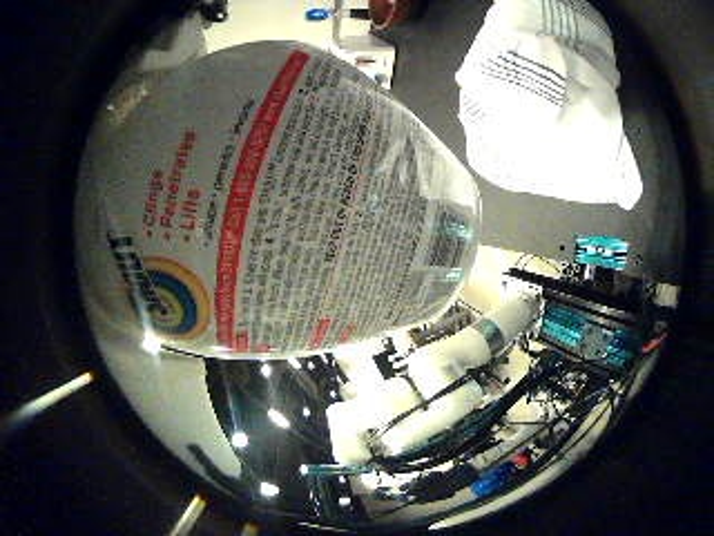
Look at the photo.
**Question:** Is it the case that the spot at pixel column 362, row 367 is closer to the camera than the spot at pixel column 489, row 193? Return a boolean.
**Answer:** false

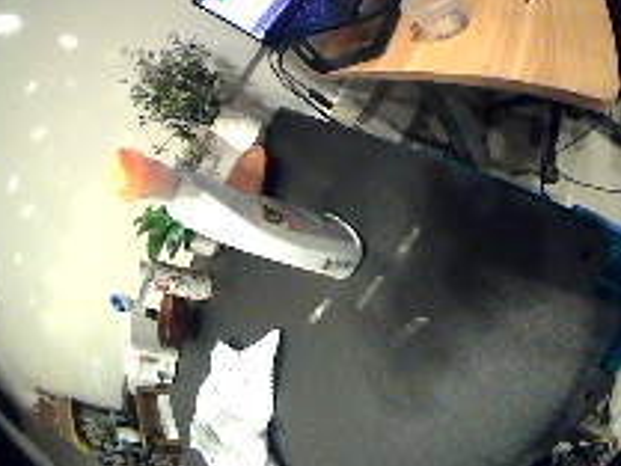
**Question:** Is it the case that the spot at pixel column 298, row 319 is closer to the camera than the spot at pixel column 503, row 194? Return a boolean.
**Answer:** false

